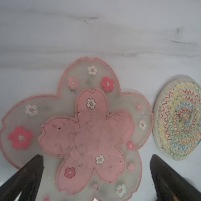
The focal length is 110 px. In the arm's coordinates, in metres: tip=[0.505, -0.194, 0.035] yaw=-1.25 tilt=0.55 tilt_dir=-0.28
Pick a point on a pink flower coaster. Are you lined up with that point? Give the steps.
Pink flower coaster: at (85, 135)
Where the gripper would land: (88, 150)
Gap right in the image: about -0.003 m
Gap up in the image: about 0.015 m
Image right, in the arm's axes = (cos(yaw), sin(yaw)) = (cos(-1.25), sin(-1.25)) = (0.315, -0.949)
Image up, in the arm's axes = (-sin(yaw), cos(yaw)) = (0.949, 0.315)
Move = gap right * image right + gap up * image up = -0.003 * (0.315, -0.949) + 0.015 * (0.949, 0.315) = (0.013, 0.008) m
Target = tip + move = (0.505, -0.194) + (0.013, 0.008) = (0.518, -0.186) m
Distance to move = sqrt(0.013^2 + 0.008^2) = 0.015 m
Lined up (within 0.02 m)? 0.015 < 0.02, so yes
